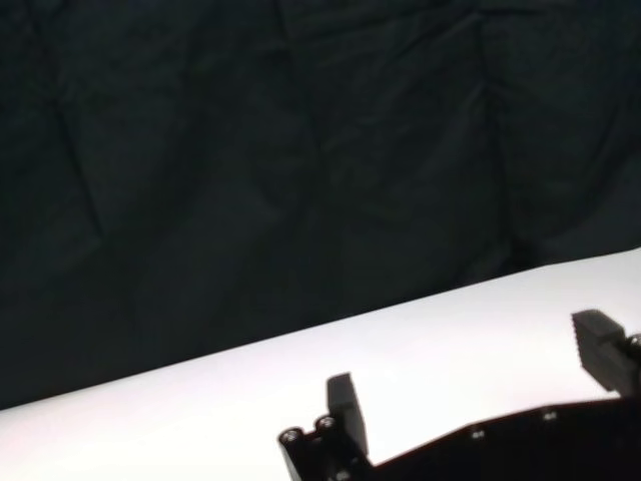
Operator: is the camera less than 22 centimeters away from pixel (56, 451)
Robot: No.
Operator: Work out how far pixel (5, 87) is from the camera's viewpoint.
Robot: 50.3 centimeters.
Operator: Checking: how far is pixel (378, 102) from my camera right now?
Robot: 53.4 centimeters.
Operator: Is the camera more than 100 centimeters away from pixel (451, 327)?
Robot: No.
Operator: Depth reading at pixel (426, 253)?
Robot: 59.4 centimeters.
Operator: Camera distance of pixel (330, 23)?
Robot: 50.7 centimeters.
Operator: Depth to pixel (572, 399), please.
Robot: 36.9 centimeters.
